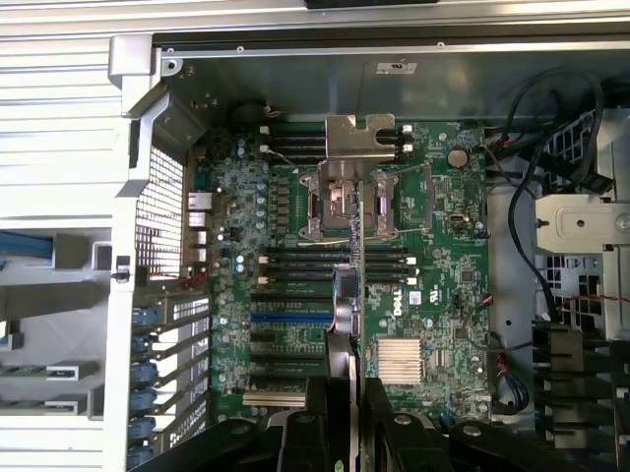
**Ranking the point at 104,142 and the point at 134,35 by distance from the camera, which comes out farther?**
point at 104,142

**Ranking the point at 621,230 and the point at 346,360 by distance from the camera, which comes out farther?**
point at 621,230

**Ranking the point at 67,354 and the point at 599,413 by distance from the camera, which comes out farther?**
point at 67,354

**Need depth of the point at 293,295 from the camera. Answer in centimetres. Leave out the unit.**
40

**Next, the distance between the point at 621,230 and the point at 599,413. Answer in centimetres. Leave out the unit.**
14

